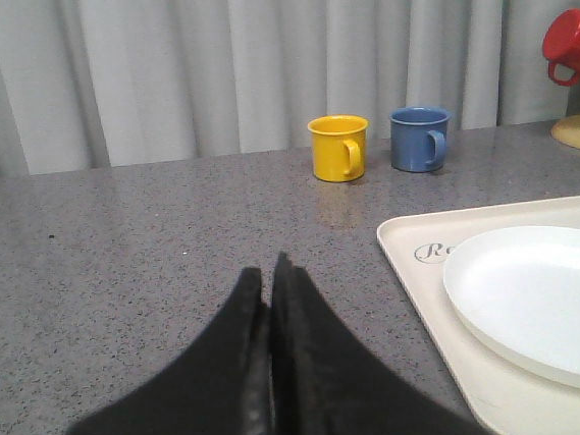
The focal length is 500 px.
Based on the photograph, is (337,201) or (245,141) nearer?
(337,201)

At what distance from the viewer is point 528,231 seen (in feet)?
1.500

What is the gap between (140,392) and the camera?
0.069 metres

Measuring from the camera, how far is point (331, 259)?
0.475 meters

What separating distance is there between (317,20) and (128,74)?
0.278 metres

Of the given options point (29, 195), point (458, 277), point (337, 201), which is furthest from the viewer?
point (29, 195)

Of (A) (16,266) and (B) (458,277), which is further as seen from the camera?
(A) (16,266)

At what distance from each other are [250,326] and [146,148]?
69.5 centimetres

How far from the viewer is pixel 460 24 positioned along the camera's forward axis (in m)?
0.736

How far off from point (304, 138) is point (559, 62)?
358 mm

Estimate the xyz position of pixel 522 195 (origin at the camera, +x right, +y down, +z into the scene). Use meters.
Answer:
(0.260, -0.026, 0.570)

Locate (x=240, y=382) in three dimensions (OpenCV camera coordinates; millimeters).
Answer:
(-7, 23, 71)

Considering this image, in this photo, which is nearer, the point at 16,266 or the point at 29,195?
the point at 16,266

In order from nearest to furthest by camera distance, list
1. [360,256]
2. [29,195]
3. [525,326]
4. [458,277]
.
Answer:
1. [525,326]
2. [458,277]
3. [360,256]
4. [29,195]

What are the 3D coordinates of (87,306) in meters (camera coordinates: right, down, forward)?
(-0.175, 0.076, 0.434)

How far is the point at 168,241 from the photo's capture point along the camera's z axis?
52.5cm

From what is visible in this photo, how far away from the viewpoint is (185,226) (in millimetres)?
554

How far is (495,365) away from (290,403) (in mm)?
299

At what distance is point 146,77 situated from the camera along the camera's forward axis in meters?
0.693

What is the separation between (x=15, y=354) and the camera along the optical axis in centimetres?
38.5

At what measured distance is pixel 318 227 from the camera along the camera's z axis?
0.532 meters

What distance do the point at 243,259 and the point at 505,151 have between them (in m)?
0.421

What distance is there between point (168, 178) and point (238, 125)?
138 millimetres
